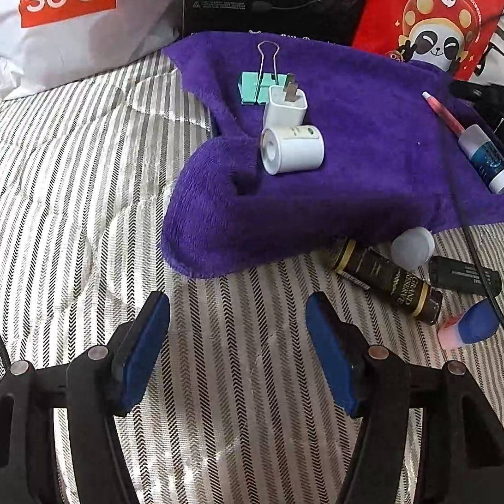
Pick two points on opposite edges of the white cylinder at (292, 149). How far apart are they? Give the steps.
Physical span ≈ 2.6 cm
Endpoints: (290, 127), (294, 171)
Span in the image = √((294 - 290)² + (171 - 127)²) = 44 px
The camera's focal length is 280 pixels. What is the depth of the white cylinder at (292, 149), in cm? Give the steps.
Depth = focal length × physical span / span in the image = 280 × 2.6 / 44 = 16.5 cm
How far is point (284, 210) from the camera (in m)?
0.124
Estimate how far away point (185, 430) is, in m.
0.100
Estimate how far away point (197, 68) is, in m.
0.184
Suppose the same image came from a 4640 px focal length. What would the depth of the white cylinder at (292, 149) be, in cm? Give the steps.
Depth = focal length × physical span / span in the image = 4640 × 2.6 / 44 = 274.2 cm
